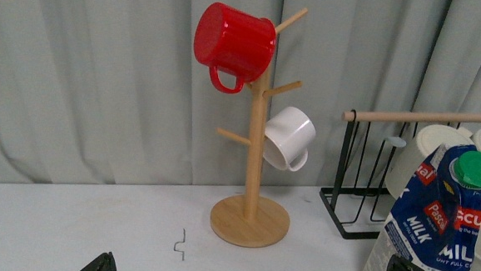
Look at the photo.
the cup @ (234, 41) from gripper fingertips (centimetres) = 28.7
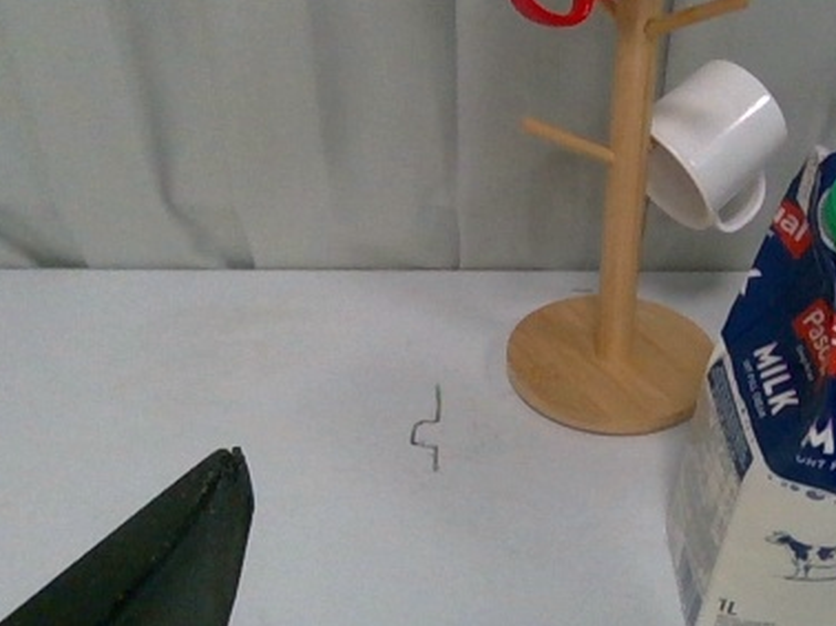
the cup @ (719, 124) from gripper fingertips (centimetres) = 37.1
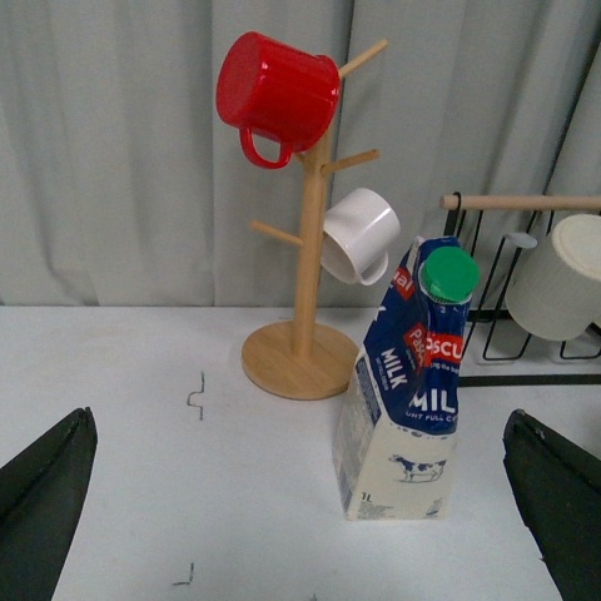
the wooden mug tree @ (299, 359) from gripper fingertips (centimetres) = 41.0
